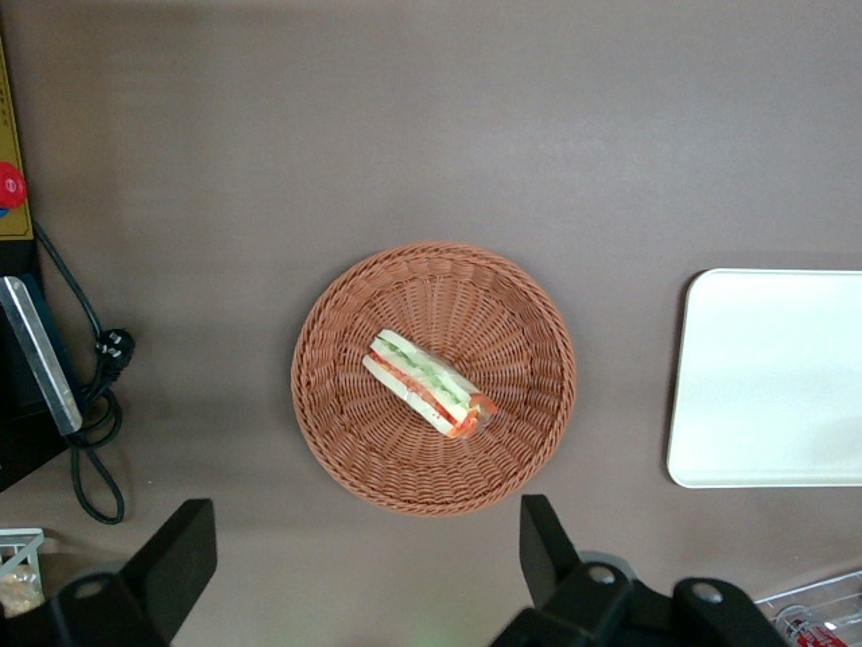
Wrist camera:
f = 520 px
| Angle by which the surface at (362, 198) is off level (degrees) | 0 |
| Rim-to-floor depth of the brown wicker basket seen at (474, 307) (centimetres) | 4.5 |
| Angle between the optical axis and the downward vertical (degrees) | 11 |
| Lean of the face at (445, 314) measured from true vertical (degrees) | 89 |
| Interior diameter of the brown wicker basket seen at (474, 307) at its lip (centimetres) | 27.5 |
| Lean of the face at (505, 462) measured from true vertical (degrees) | 40 |
